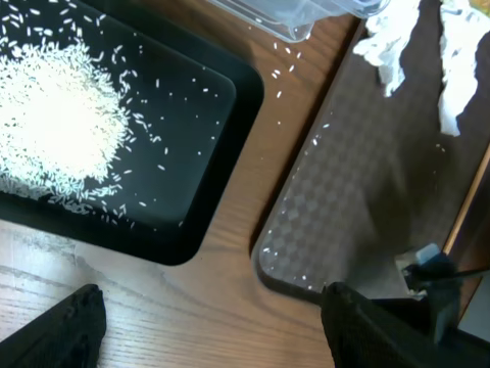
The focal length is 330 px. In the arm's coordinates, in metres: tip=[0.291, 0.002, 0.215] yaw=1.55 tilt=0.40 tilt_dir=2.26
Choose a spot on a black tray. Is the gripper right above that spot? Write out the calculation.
Black tray: pixel (186, 187)
Spot straight below the gripper: (135, 174)
Offset right in the picture ≈ 0.048 m
Offset up in the picture ≈ -0.015 m
Picture right, in the arm's axes = (cos(yaw), sin(yaw)) = (cos(1.55), sin(1.55)) = (0.021, 1.000)
Picture up, in the arm's axes = (-sin(yaw), cos(yaw)) = (-1.000, 0.021)
Move = offset right × picture right + offset up × picture up = 0.048 × (0.021, 1.000) + (-0.015) × (-1.000, 0.021) = (0.016, 0.048) m
Target = tip + move = (0.291, 0.002) + (0.016, 0.048) = (0.307, 0.050) m
Distance to move = √(0.016² + 0.048²) = 0.051 m
Lined up (within 0.02 m)? 0.051 ≥ 0.02, so no
